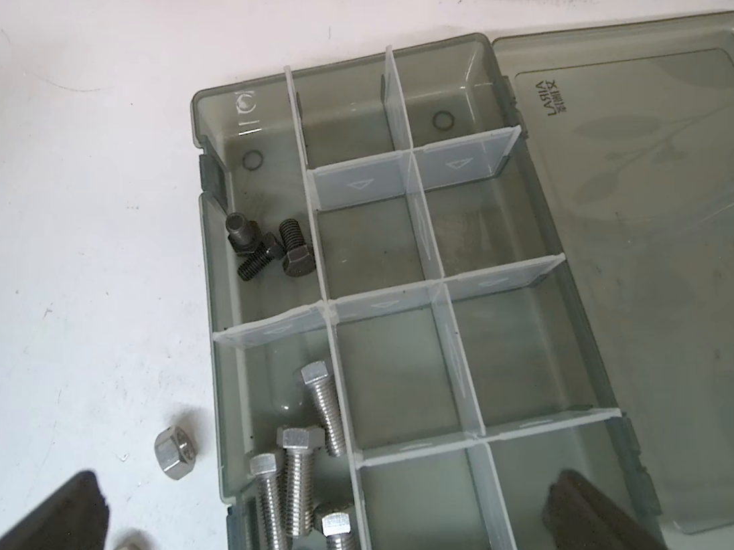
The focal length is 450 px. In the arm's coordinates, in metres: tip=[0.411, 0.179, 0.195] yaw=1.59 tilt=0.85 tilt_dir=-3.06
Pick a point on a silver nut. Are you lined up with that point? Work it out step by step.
Silver nut: at (175, 447)
Going straight down, the gripper lands at: (343, 458)
Gap right in the image ≈ -0.093 m
Gap up in the image ≈ 0.005 m
Image right, in the arm's axes = (cos(yaw), sin(yaw)) = (cos(1.59), sin(1.59)) = (-0.019, 1.000)
Image up, in the arm's axes = (-sin(yaw), cos(yaw)) = (-1.000, -0.019)
Move = gap right · image right + gap up · image up = -0.093 · (-0.019, 1.000) + 0.005 · (-1.000, -0.019) = (-0.003, -0.093) m
Goal = tip + move = (0.411, 0.179) + (-0.003, -0.093) = (0.408, 0.086) m
Distance to move = √((-0.003)² + (-0.093)²) = 0.093 m
Lined up (within 0.02 m)? 0.093 ≥ 0.02, so no
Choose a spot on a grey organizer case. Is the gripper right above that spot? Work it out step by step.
Grey organizer case: at (613, 286)
Going straight down, the gripper lands at: (343, 458)
Gap right in the image ≈ 0.170 m
Gap up in the image ≈ 0.091 m
Image right, in the arm's axes = (cos(yaw), sin(yaw)) = (cos(1.59), sin(1.59)) = (-0.019, 1.000)
Image up, in the arm's axes = (-sin(yaw), cos(yaw)) = (-1.000, -0.019)
Move = gap right · image right + gap up · image up = 0.170 · (-0.019, 1.000) + 0.091 · (-1.000, -0.019) = (-0.094, 0.168) m
Goal = tip + move = (0.411, 0.179) + (-0.094, 0.168) = (0.317, 0.347) m
Distance to move = √((-0.094)² + 0.168²) = 0.193 m
Lined up (within 0.02 m)? 0.193 ≥ 0.02, so no
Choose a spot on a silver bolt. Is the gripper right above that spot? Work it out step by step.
Silver bolt: at (300, 439)
Going straight down, the gripper lands at: (343, 458)
Gap right in the image ≈ -0.022 m
Gap up in the image ≈ 0.009 m
Image right, in the arm's axes = (cos(yaw), sin(yaw)) = (cos(1.59), sin(1.59)) = (-0.019, 1.000)
Image up, in the arm's axes = (-sin(yaw), cos(yaw)) = (-1.000, -0.019)
Move = gap right · image right + gap up · image up = -0.022 · (-0.019, 1.000) + 0.009 · (-1.000, -0.019) = (-0.009, -0.022) m
Goal = tip + move = (0.411, 0.179) + (-0.009, -0.022) = (0.402, 0.157) m
Distance to move = √((-0.009)² + (-0.022)²) = 0.024 m
Lined up (within 0.02 m)? 0.024 ≥ 0.02, so no
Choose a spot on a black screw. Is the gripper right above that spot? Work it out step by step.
Black screw: at (268, 249)
Going straight down, the gripper lands at: (343, 458)
Gap right in the image ≈ -0.045 m
Gap up in the image ≈ 0.114 m
Image right, in the arm's axes = (cos(yaw), sin(yaw)) = (cos(1.59), sin(1.59)) = (-0.019, 1.000)
Image up, in the arm's axes = (-sin(yaw), cos(yaw)) = (-1.000, -0.019)
Move = gap right · image right + gap up · image up = -0.045 · (-0.019, 1.000) + 0.114 · (-1.000, -0.019) = (-0.113, -0.047) m
Goal = tip + move = (0.411, 0.179) + (-0.113, -0.047) = (0.298, 0.132) m
Distance to move = √((-0.113)² + (-0.047)²) = 0.122 m
Lined up (within 0.02 m)? 0.122 ≥ 0.02, so no
